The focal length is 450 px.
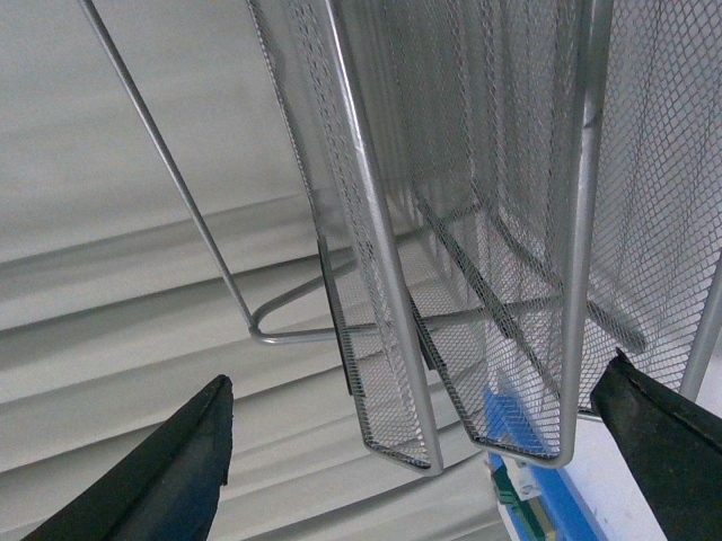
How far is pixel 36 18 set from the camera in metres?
0.33

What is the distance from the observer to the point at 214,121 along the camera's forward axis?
15.61 inches

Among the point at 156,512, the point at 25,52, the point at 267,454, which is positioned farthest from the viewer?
the point at 267,454

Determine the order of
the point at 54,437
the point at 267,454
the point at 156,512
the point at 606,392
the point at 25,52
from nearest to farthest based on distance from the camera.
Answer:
1. the point at 156,512
2. the point at 606,392
3. the point at 25,52
4. the point at 54,437
5. the point at 267,454

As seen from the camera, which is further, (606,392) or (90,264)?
(90,264)

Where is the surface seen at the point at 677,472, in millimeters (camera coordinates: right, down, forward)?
(56, 35, 78)

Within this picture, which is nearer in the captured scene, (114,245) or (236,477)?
(114,245)

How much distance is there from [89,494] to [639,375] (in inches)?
3.94

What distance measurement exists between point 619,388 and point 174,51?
39.2 centimetres

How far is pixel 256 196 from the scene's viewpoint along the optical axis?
0.44 meters

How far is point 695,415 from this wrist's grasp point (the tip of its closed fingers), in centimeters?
5.5

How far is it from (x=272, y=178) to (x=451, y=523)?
0.81 m

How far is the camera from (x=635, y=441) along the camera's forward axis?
0.289ft

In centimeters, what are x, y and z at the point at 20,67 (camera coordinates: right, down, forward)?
(-26.7, -16.4, 34.9)

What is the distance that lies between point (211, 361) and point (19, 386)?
202mm

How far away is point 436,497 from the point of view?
33.69 inches

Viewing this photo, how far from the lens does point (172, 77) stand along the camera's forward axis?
367 millimetres

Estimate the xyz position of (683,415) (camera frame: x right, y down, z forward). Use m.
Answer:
(0.056, 0.024, 0.078)

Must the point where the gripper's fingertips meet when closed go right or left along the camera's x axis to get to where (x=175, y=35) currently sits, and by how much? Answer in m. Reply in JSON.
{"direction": "left", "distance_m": 0.155}

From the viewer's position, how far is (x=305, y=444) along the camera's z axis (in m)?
0.66

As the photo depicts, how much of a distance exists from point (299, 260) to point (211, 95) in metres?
0.18

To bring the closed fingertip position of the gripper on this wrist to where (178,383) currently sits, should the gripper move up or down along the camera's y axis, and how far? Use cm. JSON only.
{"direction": "down", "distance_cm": 11.1}

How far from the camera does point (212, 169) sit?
0.42 m

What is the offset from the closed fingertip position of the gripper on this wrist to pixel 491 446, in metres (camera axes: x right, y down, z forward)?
(0.056, 0.062, 0.119)

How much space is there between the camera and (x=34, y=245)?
1.412ft

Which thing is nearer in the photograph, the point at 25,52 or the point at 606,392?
the point at 606,392
